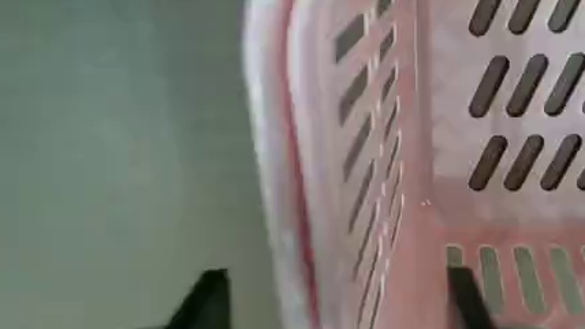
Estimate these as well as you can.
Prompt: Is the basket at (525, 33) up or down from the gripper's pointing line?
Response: Up.

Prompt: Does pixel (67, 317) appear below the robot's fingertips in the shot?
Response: Yes.

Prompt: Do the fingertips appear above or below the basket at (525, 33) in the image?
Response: Below.

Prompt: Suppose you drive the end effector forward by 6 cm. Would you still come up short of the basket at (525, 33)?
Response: Yes.

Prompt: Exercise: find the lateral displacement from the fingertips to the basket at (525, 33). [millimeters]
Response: 81 mm to the right.

